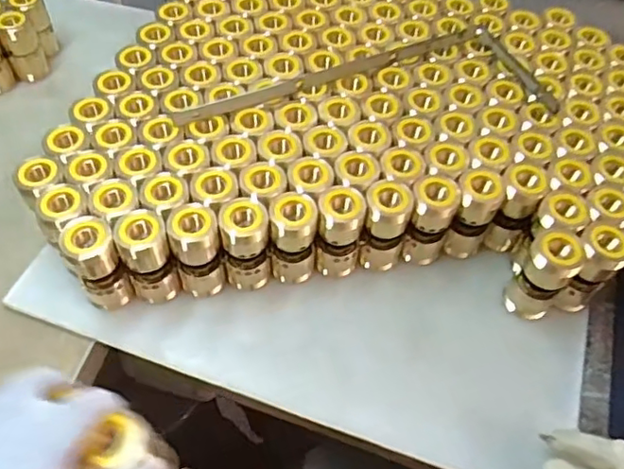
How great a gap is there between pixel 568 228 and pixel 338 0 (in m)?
0.363

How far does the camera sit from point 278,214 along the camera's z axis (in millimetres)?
481

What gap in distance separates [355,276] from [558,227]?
0.187m

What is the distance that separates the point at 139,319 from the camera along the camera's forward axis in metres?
0.522

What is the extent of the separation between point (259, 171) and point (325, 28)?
219 millimetres

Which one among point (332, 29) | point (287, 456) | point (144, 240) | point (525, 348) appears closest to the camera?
point (144, 240)

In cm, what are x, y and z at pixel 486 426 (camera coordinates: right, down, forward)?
(14.6, 16.1, 48.4)

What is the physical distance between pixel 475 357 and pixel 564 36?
365 mm

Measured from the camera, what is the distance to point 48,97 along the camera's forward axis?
687 mm

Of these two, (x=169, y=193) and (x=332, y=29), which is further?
(x=332, y=29)

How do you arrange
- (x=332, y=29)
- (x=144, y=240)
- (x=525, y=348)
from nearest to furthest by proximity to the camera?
(x=144, y=240)
(x=525, y=348)
(x=332, y=29)

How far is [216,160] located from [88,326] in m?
0.187

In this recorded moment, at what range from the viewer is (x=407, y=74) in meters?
0.578

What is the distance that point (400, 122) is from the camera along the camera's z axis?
1.781 feet

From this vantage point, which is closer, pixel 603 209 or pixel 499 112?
pixel 603 209

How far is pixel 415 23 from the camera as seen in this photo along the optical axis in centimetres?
63.0

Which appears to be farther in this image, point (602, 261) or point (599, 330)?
point (599, 330)

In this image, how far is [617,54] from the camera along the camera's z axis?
0.611 meters

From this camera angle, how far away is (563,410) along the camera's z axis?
0.488 meters

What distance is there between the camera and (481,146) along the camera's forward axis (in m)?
0.531

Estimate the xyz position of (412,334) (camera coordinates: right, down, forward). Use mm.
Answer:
(93, 92, 533)

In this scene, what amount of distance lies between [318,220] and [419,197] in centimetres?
9.1

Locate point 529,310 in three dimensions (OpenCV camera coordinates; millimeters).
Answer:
(197, 69, 521)
